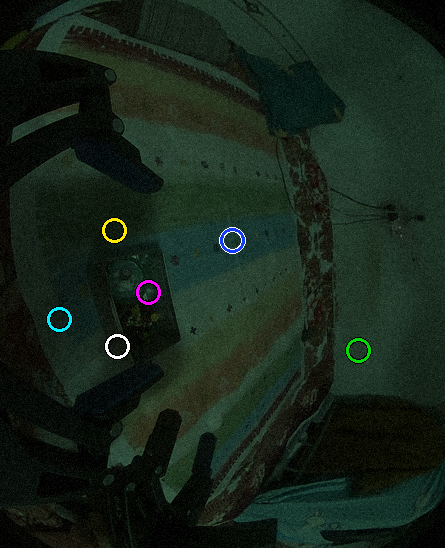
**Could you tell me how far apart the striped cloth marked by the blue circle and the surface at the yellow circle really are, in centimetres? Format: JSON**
{"result_cm": 28.6}

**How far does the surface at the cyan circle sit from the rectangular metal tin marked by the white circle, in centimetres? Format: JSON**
{"result_cm": 8.7}

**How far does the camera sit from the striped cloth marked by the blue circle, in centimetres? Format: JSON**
{"result_cm": 49.4}

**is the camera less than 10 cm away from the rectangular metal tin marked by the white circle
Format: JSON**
{"result": false}

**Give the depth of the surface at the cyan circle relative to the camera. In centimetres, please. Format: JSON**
{"result_cm": 21.1}

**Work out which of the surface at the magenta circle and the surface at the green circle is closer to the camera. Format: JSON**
{"result": "surface at the magenta circle"}

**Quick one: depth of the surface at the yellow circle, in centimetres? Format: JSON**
{"result_cm": 27.8}

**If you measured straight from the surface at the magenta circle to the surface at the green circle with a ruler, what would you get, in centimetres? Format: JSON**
{"result_cm": 124.8}

